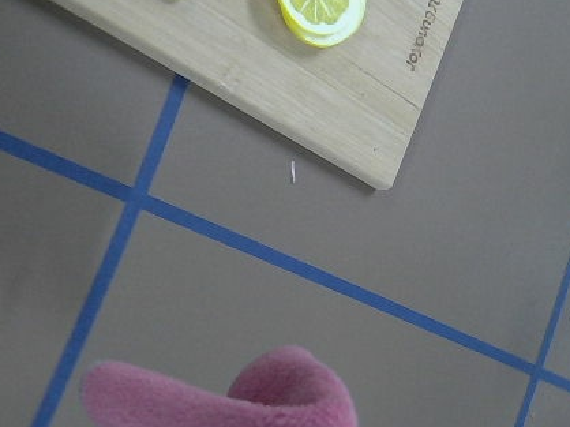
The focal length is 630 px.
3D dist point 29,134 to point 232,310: 166 millimeters
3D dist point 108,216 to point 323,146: 153 millimeters
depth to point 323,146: 438 millimeters
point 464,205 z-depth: 517 millimeters
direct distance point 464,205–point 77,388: 325 millimeters
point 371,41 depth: 455 millimeters
